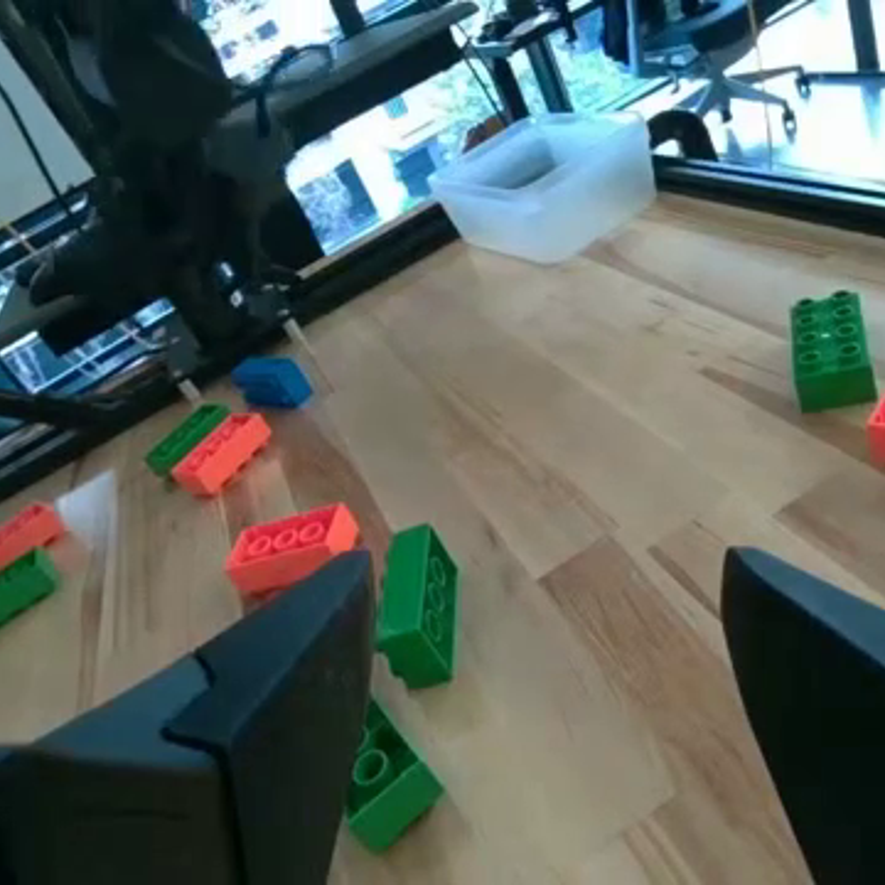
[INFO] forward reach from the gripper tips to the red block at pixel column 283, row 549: 263 mm
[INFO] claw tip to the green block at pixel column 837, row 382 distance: 281 mm
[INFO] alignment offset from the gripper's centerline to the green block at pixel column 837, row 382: 144 mm right, 40 mm down
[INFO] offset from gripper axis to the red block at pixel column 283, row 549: 110 mm left, 135 mm down
